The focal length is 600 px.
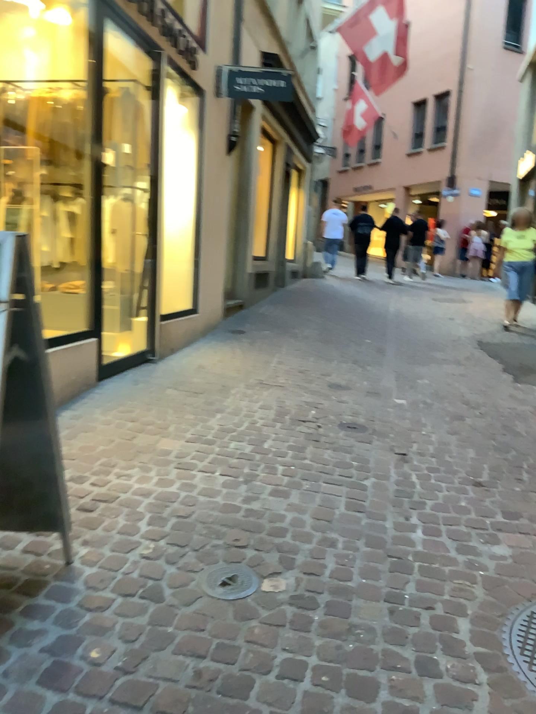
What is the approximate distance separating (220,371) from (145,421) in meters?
1.29

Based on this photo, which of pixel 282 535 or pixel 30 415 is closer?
pixel 30 415

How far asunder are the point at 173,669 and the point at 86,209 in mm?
3032

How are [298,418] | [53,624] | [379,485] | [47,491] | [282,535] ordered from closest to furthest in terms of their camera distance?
[53,624]
[47,491]
[282,535]
[379,485]
[298,418]

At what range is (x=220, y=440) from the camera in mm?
3303

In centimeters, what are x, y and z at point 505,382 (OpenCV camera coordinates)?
(195, 27, 488)

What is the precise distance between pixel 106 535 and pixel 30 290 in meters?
1.06

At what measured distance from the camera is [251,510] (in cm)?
257

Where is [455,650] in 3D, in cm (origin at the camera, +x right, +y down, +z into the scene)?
(56, 90, 178)

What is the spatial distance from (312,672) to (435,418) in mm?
2488

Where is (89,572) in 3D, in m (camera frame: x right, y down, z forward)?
(-0.61, 0.77, 2.06)

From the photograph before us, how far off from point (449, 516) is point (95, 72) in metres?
3.35

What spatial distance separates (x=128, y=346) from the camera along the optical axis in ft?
15.3

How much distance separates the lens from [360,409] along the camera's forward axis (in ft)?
13.2

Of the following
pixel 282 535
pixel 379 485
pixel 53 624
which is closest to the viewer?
pixel 53 624

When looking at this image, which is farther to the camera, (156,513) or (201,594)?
(156,513)

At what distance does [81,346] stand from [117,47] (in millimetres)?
2178

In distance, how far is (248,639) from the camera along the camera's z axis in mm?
1798

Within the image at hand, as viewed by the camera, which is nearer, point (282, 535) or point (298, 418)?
point (282, 535)

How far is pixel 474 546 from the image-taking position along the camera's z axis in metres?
2.35

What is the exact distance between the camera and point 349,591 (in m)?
2.05

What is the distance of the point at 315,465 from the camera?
3.08 metres

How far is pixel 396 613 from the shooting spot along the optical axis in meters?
1.94
